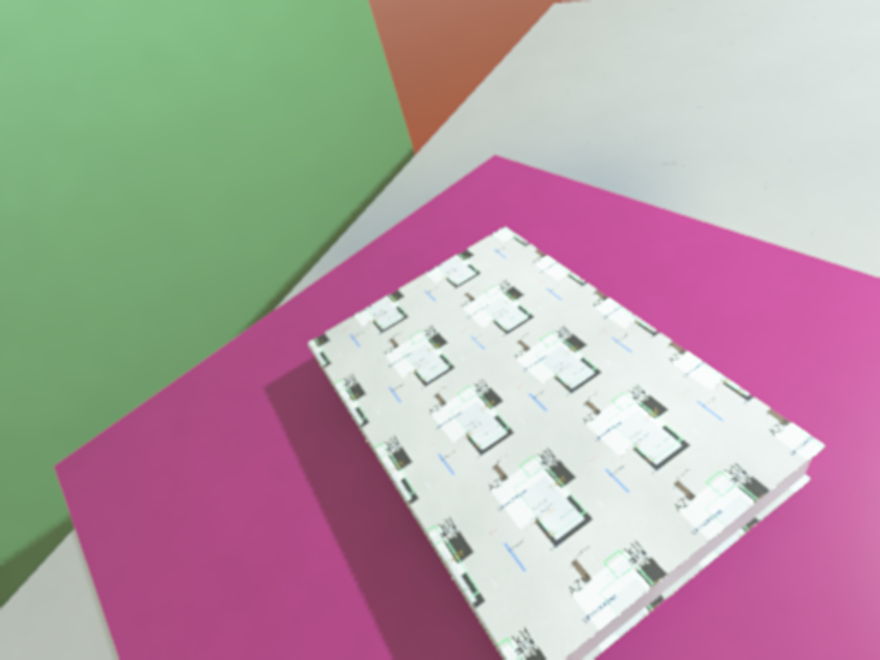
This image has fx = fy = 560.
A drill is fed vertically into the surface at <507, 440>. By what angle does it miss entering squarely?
0 degrees

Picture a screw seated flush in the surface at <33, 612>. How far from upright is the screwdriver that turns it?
0 degrees

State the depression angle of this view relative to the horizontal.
44 degrees

